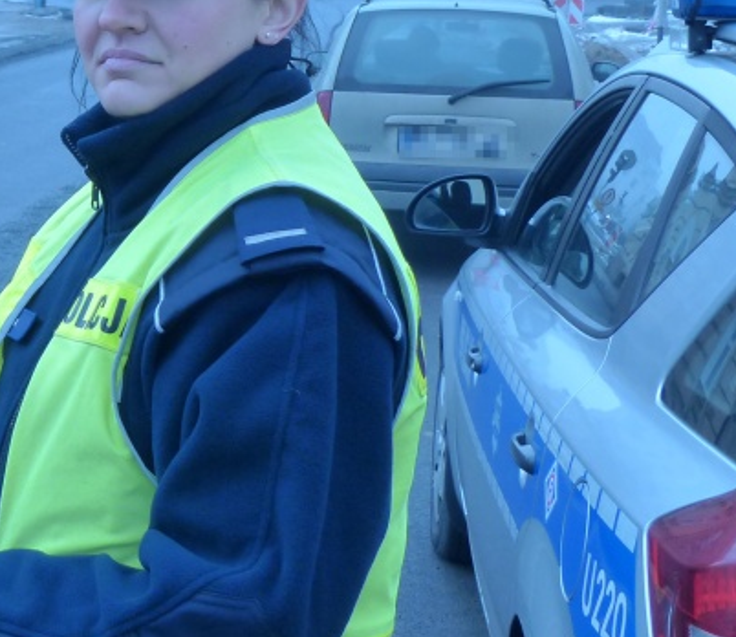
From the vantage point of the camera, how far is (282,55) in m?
1.85

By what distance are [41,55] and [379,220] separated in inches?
1188

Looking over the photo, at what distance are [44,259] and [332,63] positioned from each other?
9053 mm

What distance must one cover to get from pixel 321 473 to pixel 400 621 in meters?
3.62

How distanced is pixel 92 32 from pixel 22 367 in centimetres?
35

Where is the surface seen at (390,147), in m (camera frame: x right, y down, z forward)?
(0.14, -1.03, 10.75)

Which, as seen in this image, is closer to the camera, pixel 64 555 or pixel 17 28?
pixel 64 555

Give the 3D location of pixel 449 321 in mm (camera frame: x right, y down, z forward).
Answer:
(233, 7, 5172)

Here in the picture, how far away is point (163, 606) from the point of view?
1.57m

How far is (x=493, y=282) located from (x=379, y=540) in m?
2.90

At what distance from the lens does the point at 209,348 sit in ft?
5.26

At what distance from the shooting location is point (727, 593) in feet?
6.84

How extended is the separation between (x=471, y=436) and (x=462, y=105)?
21.4 feet

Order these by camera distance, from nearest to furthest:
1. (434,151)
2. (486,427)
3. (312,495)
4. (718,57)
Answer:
(312,495) < (718,57) < (486,427) < (434,151)

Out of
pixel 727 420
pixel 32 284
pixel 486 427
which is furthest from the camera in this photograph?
pixel 486 427

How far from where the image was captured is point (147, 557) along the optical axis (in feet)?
5.26

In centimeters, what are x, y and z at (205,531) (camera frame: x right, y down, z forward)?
(-14, 19, 158)

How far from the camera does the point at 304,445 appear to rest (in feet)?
5.15

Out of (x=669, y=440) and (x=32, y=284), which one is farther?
(x=669, y=440)

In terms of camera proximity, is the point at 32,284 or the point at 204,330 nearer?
the point at 204,330

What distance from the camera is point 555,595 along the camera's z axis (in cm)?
286

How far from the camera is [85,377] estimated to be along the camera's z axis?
1672 mm

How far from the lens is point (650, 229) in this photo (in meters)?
3.19
